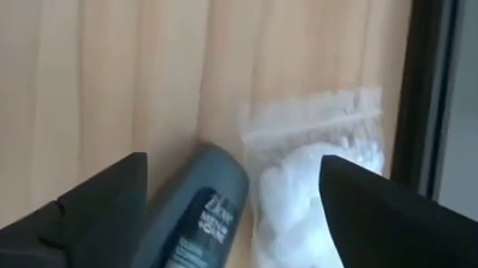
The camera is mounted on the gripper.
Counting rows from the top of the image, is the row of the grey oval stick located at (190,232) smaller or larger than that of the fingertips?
larger
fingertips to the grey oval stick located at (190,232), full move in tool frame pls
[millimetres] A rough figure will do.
16 left / 47 down / 31 forward
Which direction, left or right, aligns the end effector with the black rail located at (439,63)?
right
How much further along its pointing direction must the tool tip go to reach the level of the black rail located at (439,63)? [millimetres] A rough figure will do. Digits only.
119
